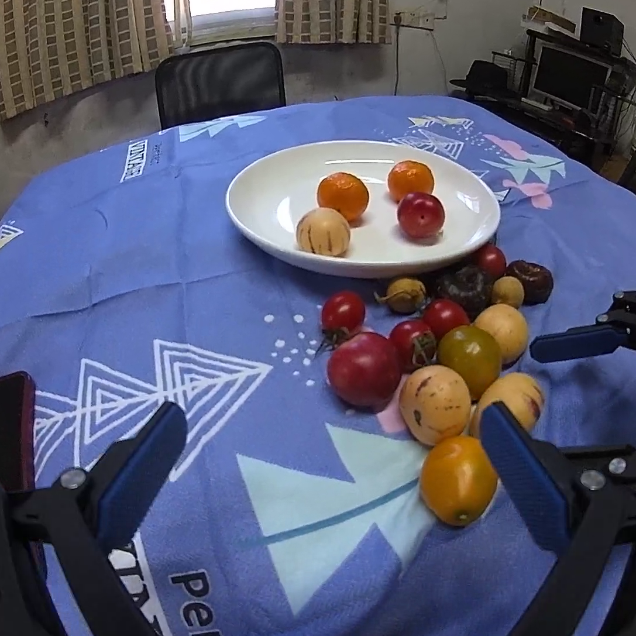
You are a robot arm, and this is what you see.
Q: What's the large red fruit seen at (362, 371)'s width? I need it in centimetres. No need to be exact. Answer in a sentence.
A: The span of the large red fruit seen at (362, 371) from edge to edge is 4 centimetres.
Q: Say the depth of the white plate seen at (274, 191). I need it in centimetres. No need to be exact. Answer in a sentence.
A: The camera is separated from the white plate seen at (274, 191) by 36 centimetres.
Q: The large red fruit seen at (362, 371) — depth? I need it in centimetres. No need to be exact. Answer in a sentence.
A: The image puts the large red fruit seen at (362, 371) at a depth of 18 centimetres.
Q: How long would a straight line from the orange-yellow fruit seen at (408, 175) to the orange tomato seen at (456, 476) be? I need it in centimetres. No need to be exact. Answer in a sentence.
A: The segment joining the orange-yellow fruit seen at (408, 175) and the orange tomato seen at (456, 476) has a length of 28 centimetres.
